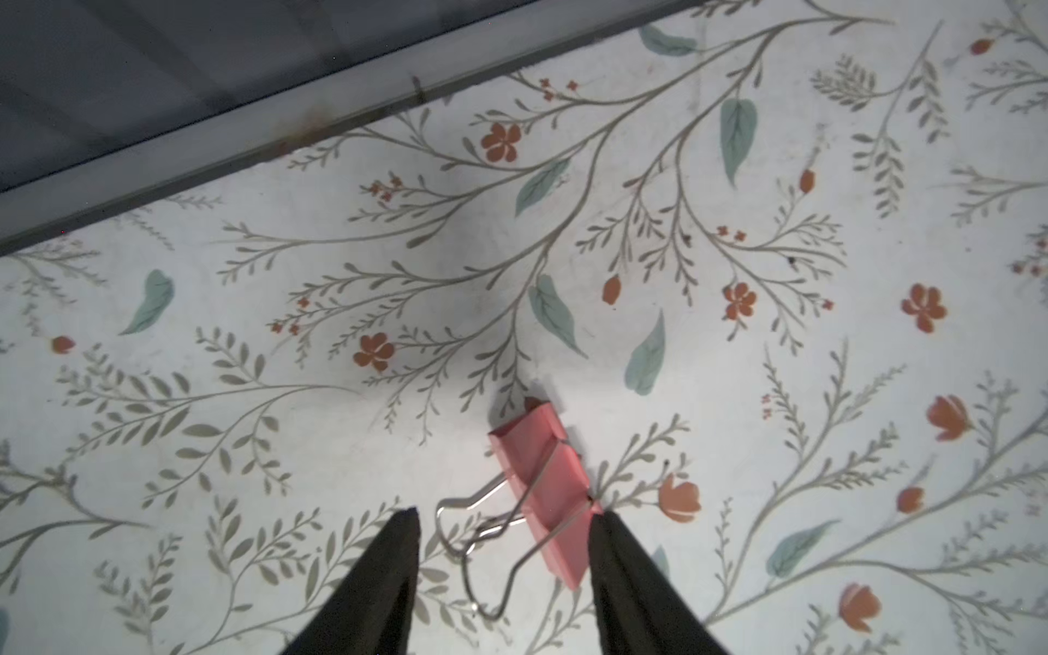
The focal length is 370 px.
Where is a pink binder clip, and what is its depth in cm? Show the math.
Position in the image: (543, 471)
Opposite edges: (447, 551), (589, 482)
Size in pixels = √((589 − 447)² + (551 − 482)²) = 158 px
Actual size ≈ 5.8 cm
Distance from the camera = focal length × actual size ÷ size in pixels = 370 × 5.8 ÷ 158 = 13.6 cm
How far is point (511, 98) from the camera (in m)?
0.147
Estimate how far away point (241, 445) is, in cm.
14.0
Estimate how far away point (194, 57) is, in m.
0.146
